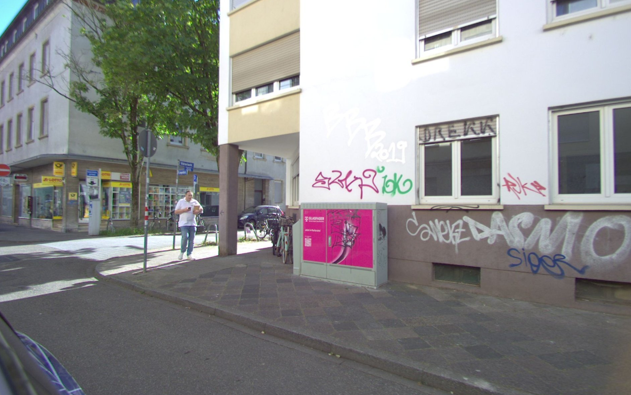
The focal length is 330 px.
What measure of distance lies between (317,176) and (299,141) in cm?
180

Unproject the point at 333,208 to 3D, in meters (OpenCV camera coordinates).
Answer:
(0.35, 0.21, 6.36)

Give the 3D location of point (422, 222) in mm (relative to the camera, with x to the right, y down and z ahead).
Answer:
(1921, 427, 5971)

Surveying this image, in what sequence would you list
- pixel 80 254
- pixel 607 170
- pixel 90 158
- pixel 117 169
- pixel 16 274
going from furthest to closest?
pixel 117 169
pixel 90 158
pixel 80 254
pixel 16 274
pixel 607 170

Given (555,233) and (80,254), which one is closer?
(555,233)

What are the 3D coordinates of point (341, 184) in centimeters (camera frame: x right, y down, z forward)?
(56, -25, 699)

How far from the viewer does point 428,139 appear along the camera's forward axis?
605 cm

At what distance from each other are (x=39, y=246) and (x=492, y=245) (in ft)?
49.7

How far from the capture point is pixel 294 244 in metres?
7.94

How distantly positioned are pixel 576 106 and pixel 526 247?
82.8 inches

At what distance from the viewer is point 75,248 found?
458 inches

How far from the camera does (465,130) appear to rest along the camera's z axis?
5.69 meters

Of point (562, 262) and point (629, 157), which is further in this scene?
point (629, 157)

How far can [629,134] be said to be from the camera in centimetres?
759

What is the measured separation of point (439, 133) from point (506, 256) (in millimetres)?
2253

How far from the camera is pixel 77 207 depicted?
16.8 meters

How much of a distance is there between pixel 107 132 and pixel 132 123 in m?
1.24

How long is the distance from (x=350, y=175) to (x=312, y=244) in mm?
1580

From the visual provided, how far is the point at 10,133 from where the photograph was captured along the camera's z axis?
23.7m

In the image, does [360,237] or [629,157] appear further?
[629,157]

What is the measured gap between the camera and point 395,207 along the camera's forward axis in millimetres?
6270

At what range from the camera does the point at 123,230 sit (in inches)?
633

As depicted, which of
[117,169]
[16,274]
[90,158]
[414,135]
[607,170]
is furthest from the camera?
[117,169]
